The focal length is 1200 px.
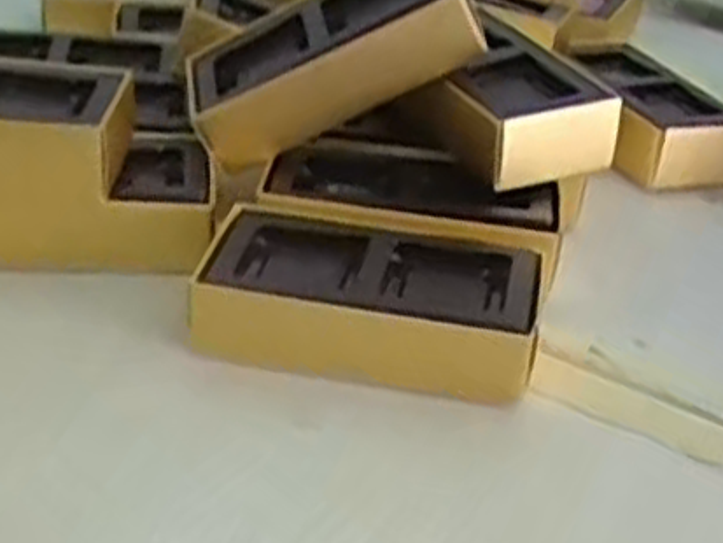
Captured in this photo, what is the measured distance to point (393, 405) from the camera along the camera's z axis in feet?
1.306

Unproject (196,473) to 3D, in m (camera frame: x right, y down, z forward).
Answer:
(-0.049, 0.060, 0.361)

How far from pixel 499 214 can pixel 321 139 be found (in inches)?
3.78

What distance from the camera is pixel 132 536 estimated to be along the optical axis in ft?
1.112

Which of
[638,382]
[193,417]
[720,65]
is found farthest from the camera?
[720,65]

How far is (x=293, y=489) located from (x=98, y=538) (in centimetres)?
5.8

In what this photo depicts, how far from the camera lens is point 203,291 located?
1.299 feet

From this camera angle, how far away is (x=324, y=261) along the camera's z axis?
1.410 feet

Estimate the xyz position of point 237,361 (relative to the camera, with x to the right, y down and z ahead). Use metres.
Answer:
(-0.042, 0.030, 0.407)

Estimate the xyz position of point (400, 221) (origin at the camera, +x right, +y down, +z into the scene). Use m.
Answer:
(0.014, -0.018, 0.431)

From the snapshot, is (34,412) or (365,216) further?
(365,216)

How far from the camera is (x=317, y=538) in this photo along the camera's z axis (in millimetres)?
344

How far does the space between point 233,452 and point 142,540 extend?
0.044 meters

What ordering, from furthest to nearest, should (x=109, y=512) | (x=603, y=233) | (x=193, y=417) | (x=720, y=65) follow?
1. (x=720, y=65)
2. (x=603, y=233)
3. (x=193, y=417)
4. (x=109, y=512)

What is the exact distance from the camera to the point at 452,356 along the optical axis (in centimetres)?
38.9

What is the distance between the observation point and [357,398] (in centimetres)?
39.9

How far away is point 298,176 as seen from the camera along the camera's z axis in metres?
0.486

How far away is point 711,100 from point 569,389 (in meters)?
0.223

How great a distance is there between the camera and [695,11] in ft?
2.612

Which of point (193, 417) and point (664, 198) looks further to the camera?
point (664, 198)

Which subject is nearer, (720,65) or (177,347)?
(177,347)

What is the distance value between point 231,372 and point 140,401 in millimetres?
33

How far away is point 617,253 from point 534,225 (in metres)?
0.058
